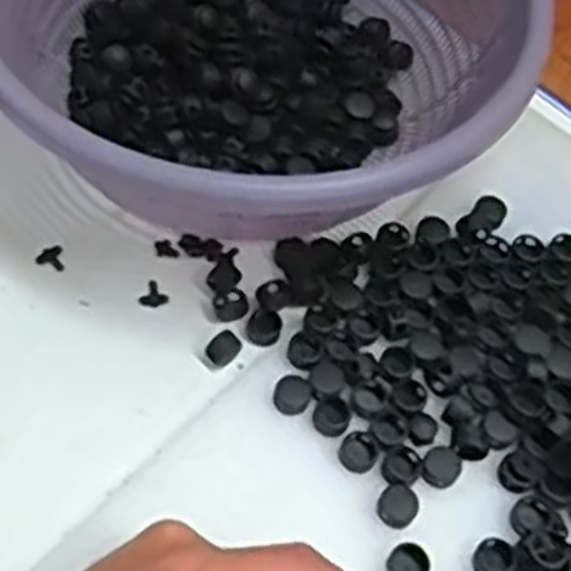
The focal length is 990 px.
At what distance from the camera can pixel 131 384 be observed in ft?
1.554

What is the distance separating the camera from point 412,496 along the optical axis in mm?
448

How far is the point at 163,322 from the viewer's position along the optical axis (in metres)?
0.496

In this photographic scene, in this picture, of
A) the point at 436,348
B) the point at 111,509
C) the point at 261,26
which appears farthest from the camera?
the point at 261,26

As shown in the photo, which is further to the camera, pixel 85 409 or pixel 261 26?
pixel 261 26

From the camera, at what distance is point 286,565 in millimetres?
363

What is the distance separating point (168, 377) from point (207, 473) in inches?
2.09

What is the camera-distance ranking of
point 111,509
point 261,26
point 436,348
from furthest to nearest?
1. point 261,26
2. point 436,348
3. point 111,509

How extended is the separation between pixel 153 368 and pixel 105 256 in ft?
0.231

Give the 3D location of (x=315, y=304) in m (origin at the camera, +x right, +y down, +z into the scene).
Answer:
(0.015, 0.009, 0.496)

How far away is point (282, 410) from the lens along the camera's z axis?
465 millimetres

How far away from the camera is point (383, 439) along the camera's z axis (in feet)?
1.506

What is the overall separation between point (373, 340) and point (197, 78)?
0.176m

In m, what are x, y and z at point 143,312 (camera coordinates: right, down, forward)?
(-0.072, 0.014, 0.498)

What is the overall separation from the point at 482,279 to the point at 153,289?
16.7 cm

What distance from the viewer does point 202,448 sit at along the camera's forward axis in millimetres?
457

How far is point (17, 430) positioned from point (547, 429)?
0.243 metres

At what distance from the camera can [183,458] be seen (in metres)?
0.454

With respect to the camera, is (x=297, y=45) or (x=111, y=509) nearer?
(x=111, y=509)

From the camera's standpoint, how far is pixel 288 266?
20.07 inches

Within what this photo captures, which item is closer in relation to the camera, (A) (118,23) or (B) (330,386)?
(B) (330,386)

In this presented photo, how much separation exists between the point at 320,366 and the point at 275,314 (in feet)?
0.130

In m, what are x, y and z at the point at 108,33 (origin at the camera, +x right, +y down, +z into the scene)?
(-0.104, -0.148, 0.567)
